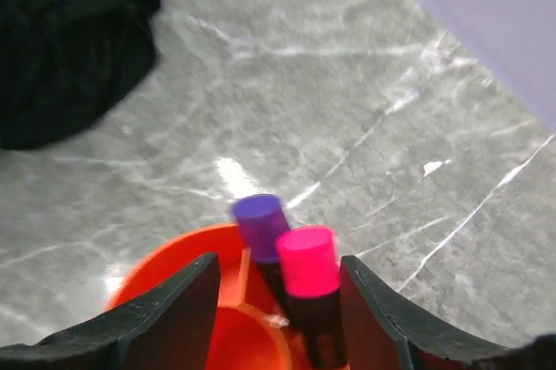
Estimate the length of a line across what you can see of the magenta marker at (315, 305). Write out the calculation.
Actual size ≈ 7.2 cm
Edges: (303, 227), (326, 369)
Size in pixels = √((326 - 303)² + (369 - 227)²) = 144 px
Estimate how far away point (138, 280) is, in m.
0.22
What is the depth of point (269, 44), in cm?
37.0
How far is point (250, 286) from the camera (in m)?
0.21
